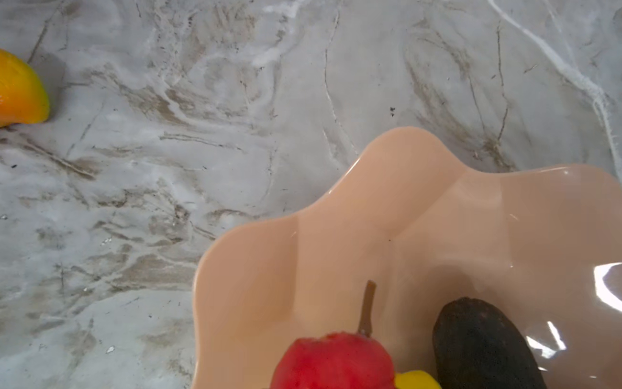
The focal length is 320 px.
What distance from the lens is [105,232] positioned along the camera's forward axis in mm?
202

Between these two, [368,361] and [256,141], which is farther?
[256,141]

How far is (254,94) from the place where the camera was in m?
0.235

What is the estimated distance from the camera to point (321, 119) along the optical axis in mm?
229

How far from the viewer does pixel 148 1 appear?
259mm

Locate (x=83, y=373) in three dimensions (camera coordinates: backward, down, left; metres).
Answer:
(-0.177, 0.092, 0.124)

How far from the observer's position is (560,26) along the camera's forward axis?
258 mm

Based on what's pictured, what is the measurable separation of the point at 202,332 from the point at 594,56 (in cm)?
33.1

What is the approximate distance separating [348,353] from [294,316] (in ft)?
0.293

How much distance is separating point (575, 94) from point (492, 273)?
163mm

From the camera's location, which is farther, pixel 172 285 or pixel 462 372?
pixel 172 285

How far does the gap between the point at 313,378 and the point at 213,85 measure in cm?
21.0

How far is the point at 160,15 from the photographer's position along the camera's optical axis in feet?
0.835

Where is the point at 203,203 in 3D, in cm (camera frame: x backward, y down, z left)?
(-20.9, 0.6, 6.8)

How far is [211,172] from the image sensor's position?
0.216 metres

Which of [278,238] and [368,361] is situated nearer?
[368,361]

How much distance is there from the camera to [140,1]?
0.848 ft

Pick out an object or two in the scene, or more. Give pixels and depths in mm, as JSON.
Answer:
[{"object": "mango", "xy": [331, 375], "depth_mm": 72}, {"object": "avocado", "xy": [497, 386], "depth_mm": 131}]
